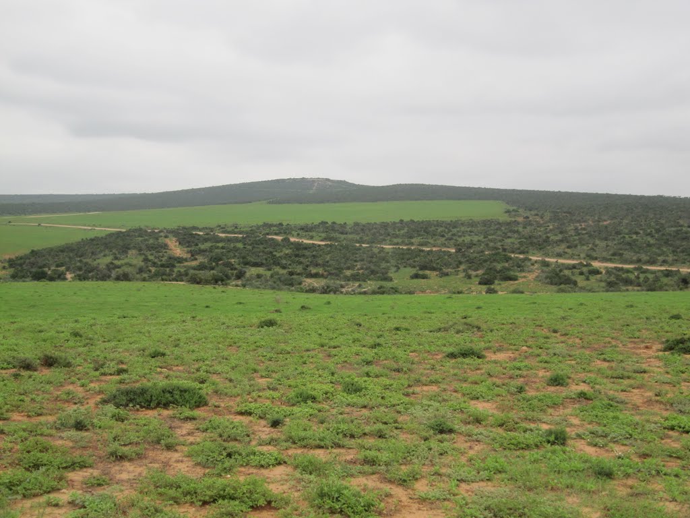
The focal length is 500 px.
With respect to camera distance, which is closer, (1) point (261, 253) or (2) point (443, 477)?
(2) point (443, 477)

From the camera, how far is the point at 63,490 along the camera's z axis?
791 cm

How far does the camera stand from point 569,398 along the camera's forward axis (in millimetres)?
13195

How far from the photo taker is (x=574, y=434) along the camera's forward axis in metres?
10.6

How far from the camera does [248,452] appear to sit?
947 cm

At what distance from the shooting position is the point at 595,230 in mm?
76062

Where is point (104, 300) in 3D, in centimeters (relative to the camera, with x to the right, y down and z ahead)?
(-1437, 248, 2991)

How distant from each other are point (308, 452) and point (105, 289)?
29414 mm

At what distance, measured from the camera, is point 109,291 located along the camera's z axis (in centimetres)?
3384

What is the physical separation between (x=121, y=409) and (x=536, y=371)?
39.6ft

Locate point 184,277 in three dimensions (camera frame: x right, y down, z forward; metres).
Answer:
(-15.78, 1.83, 49.31)

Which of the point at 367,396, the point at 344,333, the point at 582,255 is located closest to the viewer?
the point at 367,396

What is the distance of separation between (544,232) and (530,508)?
7658cm

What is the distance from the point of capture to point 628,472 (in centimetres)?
872

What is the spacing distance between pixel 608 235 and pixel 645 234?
457 centimetres

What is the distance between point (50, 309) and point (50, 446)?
20.0m

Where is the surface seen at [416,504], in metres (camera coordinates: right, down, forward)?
(1.11, 3.80, 7.75)

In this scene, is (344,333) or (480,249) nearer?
(344,333)

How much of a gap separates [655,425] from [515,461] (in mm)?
4110

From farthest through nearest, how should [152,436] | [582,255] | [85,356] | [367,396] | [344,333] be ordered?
[582,255] > [344,333] > [85,356] > [367,396] > [152,436]

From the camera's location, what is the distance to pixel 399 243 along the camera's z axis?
74.1 meters

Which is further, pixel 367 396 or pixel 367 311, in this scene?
pixel 367 311

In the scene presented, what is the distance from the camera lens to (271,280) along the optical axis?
48719 millimetres
